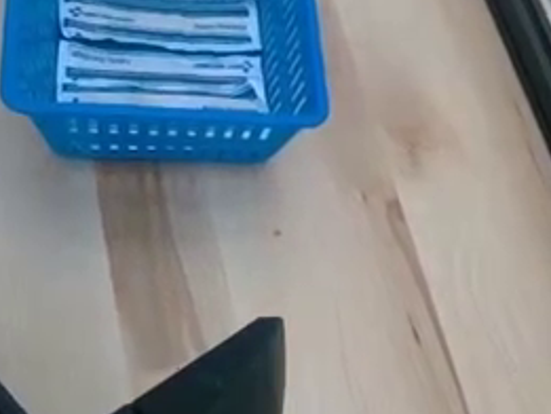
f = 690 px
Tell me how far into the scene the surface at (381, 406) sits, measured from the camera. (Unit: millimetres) 275 mm
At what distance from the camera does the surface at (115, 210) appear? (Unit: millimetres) 291 mm
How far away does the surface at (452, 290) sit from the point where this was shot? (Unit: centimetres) 30.4 cm
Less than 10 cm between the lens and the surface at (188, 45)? no
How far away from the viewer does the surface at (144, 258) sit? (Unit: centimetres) 28.4 cm
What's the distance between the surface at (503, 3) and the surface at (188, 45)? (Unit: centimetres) 17.9 cm
